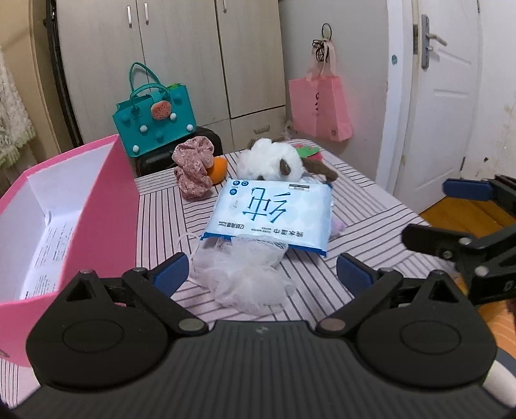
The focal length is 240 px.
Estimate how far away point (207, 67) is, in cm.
96.9
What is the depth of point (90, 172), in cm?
31.2
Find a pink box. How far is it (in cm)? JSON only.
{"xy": [64, 206], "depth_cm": 31.6}
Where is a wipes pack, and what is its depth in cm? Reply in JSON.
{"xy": [271, 216], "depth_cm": 23.3}
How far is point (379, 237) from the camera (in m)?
0.256
